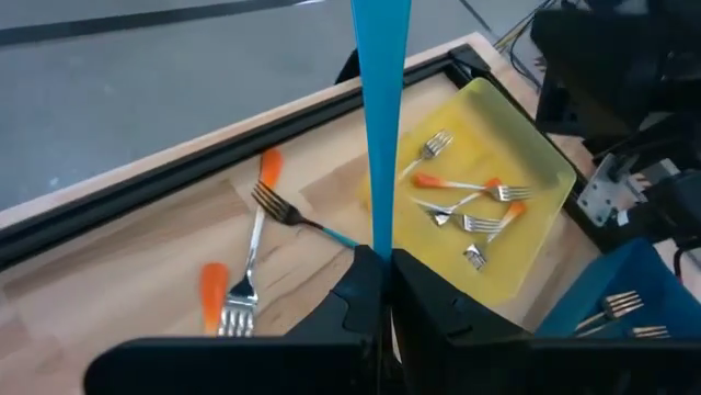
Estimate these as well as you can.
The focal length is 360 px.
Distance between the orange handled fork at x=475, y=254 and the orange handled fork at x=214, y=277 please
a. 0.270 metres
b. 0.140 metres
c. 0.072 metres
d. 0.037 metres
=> a
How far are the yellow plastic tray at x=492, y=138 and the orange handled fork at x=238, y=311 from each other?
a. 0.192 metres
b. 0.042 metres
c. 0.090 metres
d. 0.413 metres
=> d
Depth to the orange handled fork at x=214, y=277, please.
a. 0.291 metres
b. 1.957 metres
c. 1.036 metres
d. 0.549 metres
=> a
